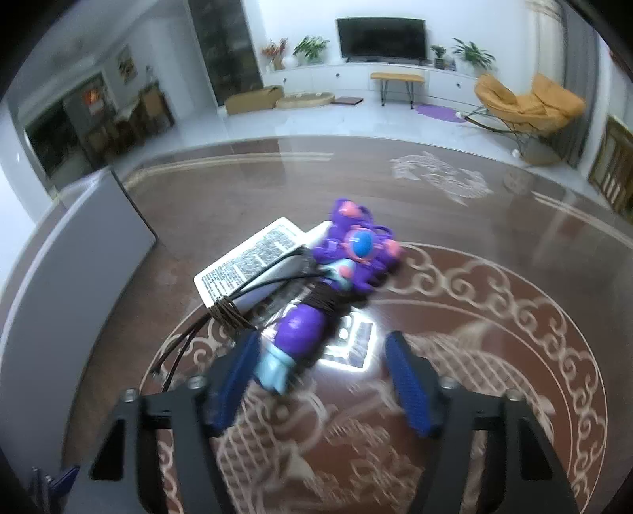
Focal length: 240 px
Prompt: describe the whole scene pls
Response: A gripper with blue-padded fingers is over a glossy brown table with ornate decoration, where a purple toy-like object, a dark cable and a white item with printed text sit together. Behind it is a bright living room with a TV on a white cabinet, potted plants and a tan lounge chair. A grey panel stands on the left.

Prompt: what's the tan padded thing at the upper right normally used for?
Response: Sitting and relaxing

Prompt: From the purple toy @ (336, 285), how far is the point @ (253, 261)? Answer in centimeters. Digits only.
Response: 6.4

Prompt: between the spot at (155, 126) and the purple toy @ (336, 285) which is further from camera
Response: spot at (155, 126)

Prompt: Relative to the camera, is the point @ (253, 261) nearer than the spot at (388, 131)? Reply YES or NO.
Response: YES

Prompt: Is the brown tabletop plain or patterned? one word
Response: Patterned

